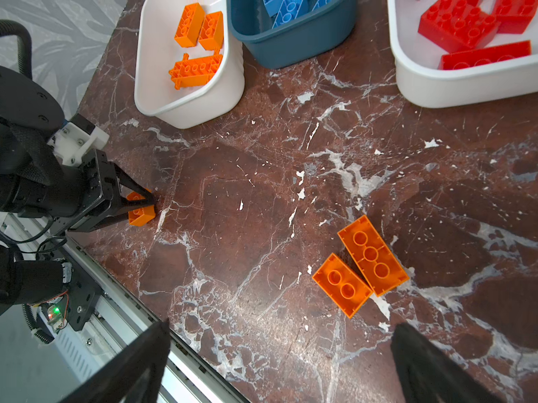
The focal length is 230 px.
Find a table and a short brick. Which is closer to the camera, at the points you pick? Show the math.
Table: at (242, 195), depth ≈ 30.5 cm
Short brick: at (342, 284), depth ≈ 21.5 cm
Comparison: 21.5 < 30.5
Closer: short brick
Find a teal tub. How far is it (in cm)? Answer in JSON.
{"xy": [295, 48], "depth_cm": 28.5}
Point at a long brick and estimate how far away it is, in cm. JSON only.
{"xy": [372, 254], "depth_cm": 21.4}
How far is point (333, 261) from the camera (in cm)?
22.7
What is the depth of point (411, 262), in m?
0.217
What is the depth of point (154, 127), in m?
0.406
